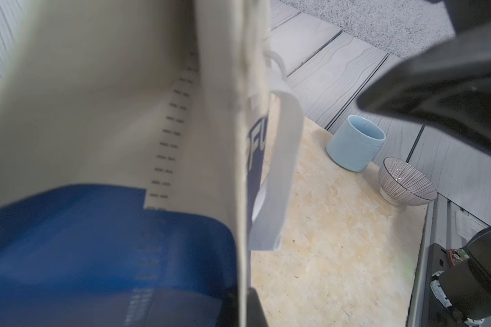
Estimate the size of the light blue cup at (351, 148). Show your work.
Physical size ~ 12.2 cm
Edges: (340, 165), (371, 121)
Size in pixels = sqrt((371 - 340)**2 + (165 - 121)**2) = 54 px
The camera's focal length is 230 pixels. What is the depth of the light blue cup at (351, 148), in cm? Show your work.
Depth = focal length * physical size / size in pixels = 230 * 12.2 / 54 = 52.0 cm
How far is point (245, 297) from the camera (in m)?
0.08
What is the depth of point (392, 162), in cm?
50.6
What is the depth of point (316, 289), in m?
0.30
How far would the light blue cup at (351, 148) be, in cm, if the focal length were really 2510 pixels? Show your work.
Depth = focal length * physical size / size in pixels = 2510 * 12.2 / 54 = 567.1 cm
